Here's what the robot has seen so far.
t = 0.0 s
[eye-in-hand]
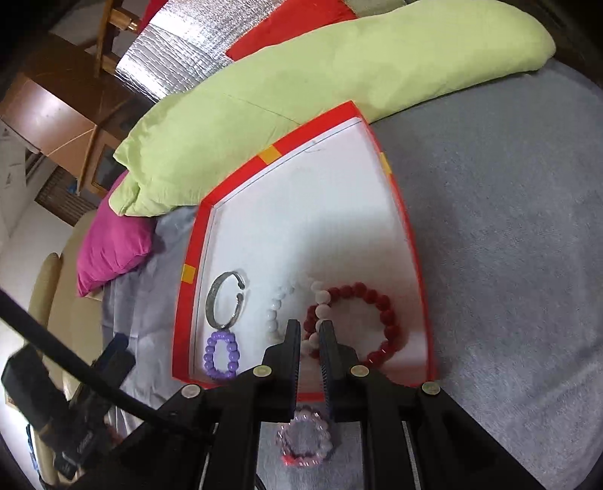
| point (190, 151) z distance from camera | 10.8 in. |
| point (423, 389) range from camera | 2.6 in. |
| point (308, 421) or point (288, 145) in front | Point (308, 421). |
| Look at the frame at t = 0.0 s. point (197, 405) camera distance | 2.3 in. |
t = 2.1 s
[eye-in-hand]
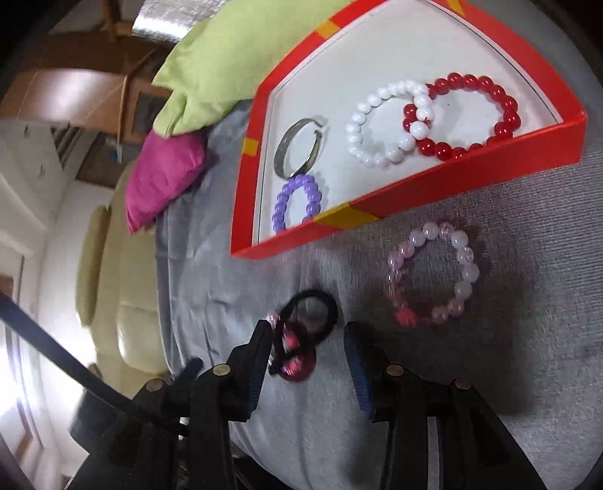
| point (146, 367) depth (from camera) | 25.0 in. |
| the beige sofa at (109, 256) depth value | 26.0 in. |
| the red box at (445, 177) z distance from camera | 2.9 in. |
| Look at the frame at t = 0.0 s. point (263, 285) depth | 8.2 in. |
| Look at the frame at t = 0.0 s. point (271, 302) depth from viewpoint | 7.4 in. |
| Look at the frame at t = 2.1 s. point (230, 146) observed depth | 17.3 in. |
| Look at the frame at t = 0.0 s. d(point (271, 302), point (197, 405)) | 5.1 in. |
